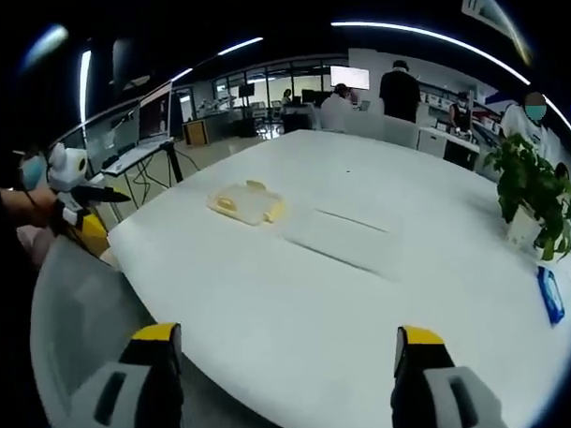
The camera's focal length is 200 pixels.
[request] How much distance separates the camera from the container seen at (243, 203), in cm?
[reply] 44.2
[request] From this vantage point, how far off is point (262, 149), in cm?
[reply] 85.2
[request] I need the actual distance from point (241, 243) to the container seen at (243, 203), not the on-screen one. In cm, please.
[reply] 12.9
[request] which is deeper point (444, 212) or point (222, 109)
[reply] point (222, 109)
[request] Which is farther out, point (298, 89) or point (241, 243)?
[reply] point (298, 89)
[request] Need to know if point (212, 135) is further from the camera than point (265, 238). Answer yes or no.
[reply] yes
[request] Distance from point (298, 89) to point (222, 109), in cm?
[reply] 201.0
